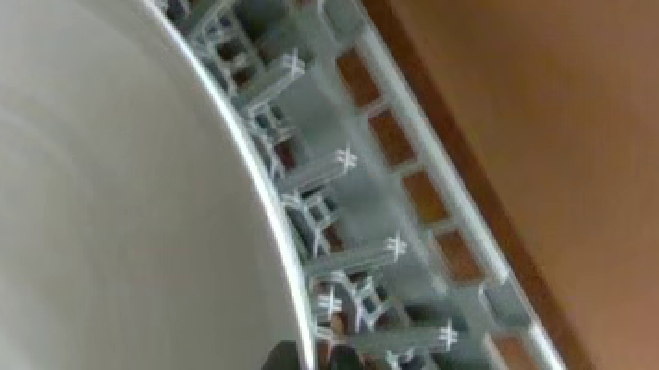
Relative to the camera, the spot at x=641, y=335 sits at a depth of 18 in.
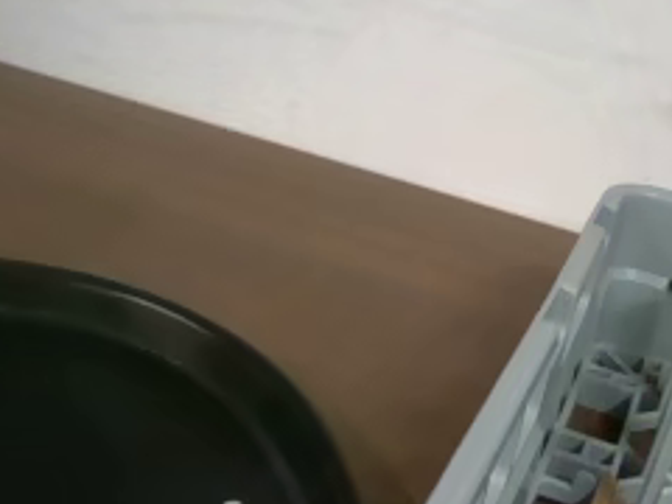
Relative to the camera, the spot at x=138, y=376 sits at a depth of 16 in.
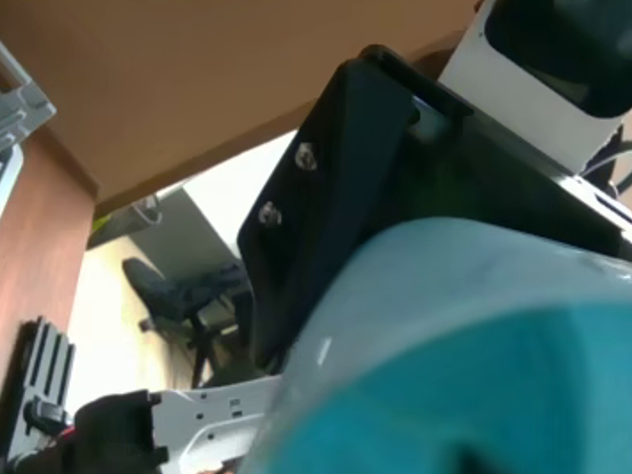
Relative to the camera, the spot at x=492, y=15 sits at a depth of 6 in.
